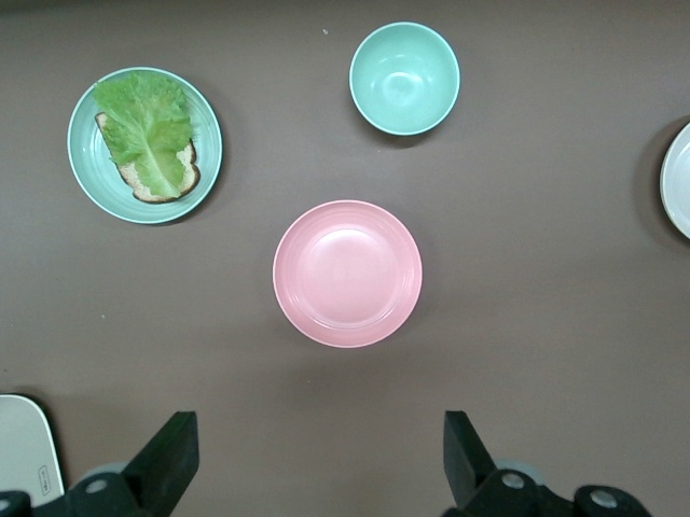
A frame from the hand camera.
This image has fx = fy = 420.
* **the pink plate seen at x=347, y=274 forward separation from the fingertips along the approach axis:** 0.414 m
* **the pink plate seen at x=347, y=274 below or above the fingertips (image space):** above
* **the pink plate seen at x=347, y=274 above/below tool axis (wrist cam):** up by 0.011 m
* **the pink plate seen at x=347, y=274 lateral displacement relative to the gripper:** right by 0.009 m
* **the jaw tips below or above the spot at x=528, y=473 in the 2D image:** above
